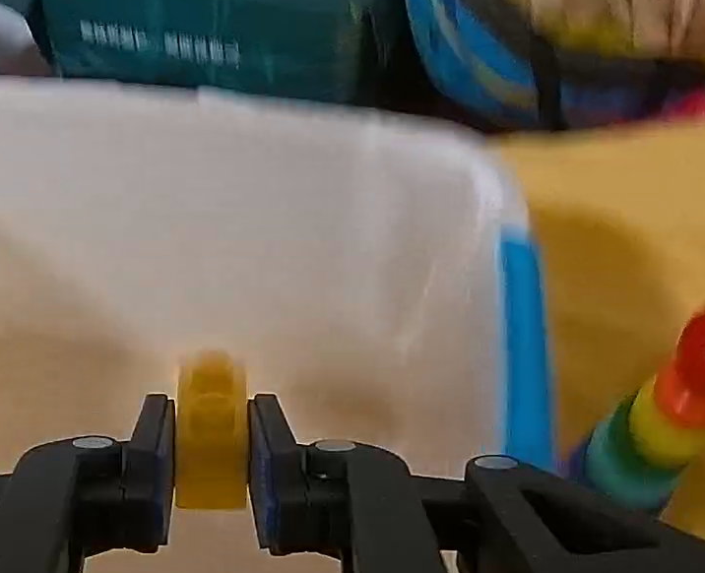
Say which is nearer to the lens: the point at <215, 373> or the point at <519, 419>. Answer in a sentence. It looks like the point at <215, 373> is nearer.
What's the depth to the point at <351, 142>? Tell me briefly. Somewhere near 9.1 inches.
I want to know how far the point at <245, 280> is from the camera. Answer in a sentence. I'd say 11.0 inches.
